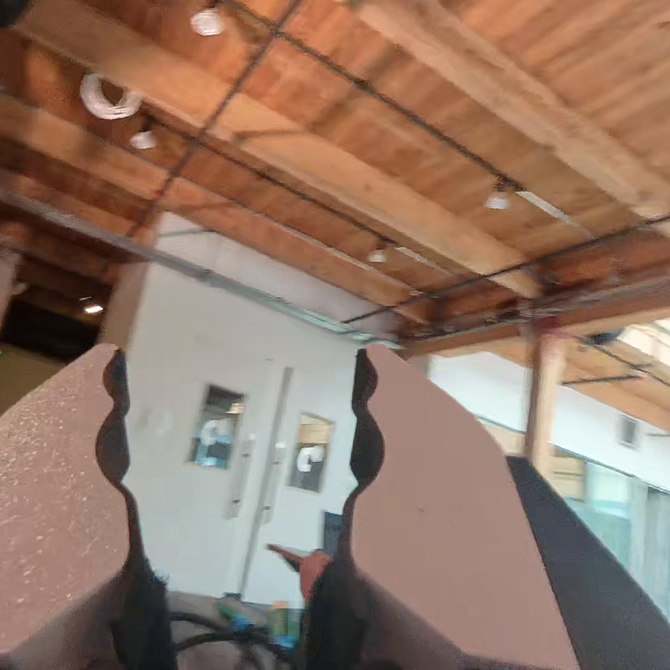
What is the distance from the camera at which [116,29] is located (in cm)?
316.0

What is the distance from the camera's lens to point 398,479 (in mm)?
88

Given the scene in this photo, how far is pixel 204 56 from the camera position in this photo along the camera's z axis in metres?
3.368

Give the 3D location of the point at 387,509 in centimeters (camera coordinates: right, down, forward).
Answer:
(0.7, 2.7, 8.1)

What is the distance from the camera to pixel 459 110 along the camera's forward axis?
3559 mm

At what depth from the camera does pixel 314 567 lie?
1.819 meters

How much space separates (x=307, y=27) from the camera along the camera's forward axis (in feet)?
10.247

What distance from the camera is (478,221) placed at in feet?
15.104

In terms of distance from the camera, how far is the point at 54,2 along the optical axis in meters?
2.976

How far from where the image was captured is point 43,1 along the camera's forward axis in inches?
115.76
